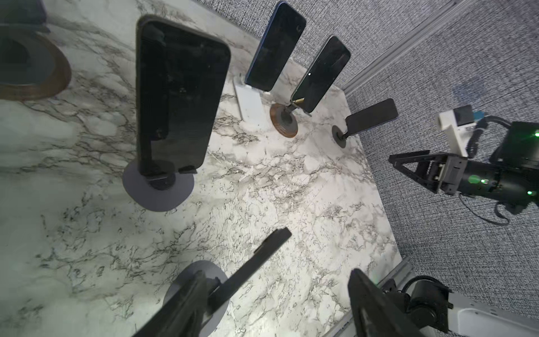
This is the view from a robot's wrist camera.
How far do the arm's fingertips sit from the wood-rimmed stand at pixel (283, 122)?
about 42.6 cm
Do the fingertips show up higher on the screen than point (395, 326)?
yes
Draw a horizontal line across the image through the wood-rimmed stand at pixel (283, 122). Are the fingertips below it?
yes
